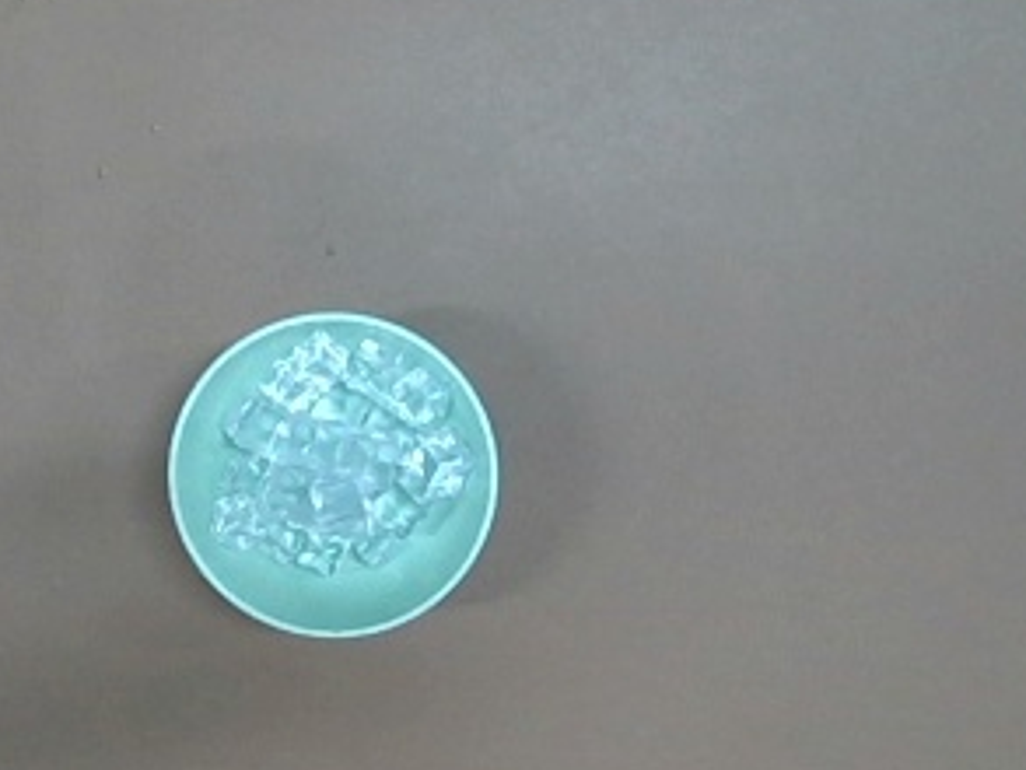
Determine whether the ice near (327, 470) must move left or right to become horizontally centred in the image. right
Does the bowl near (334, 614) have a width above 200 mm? no
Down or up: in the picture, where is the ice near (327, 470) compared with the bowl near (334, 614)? up
